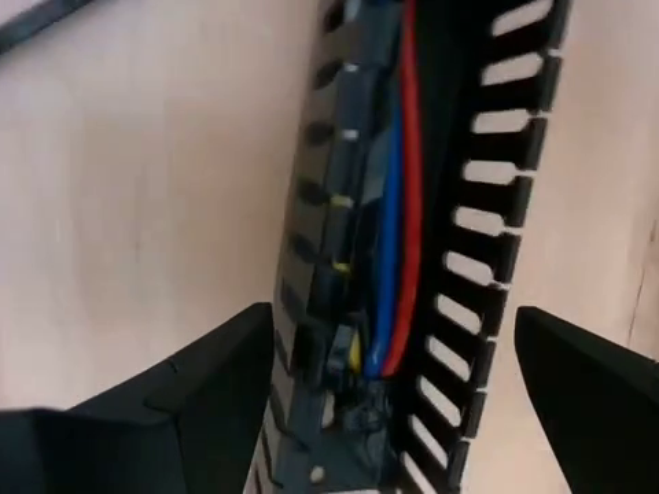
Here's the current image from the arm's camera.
**Question:** Tell me the distance from the camera to point (88, 390). Measure in inches. Round it. Digits only.
**Answer:** 5

**Question:** In this picture, how far from the camera is point (35, 29), in inches? Round it. Digits only.
**Answer:** 4

**Question:** Of point (205, 416) and point (63, 269), which one is farther from the camera?
**Answer:** point (63, 269)

**Question:** Give the 3D distance separating point (88, 390) and point (35, 29). Measure in inches. Round it. Digits only.
**Answer:** 4

**Question:** Point (63, 269) from point (224, 29), distance, in inches? Round it. Digits only.
**Answer:** 3

**Question:** How far does point (269, 181) lie from the point of view of this shot, in inches? Round it. Digits only.
**Answer:** 5

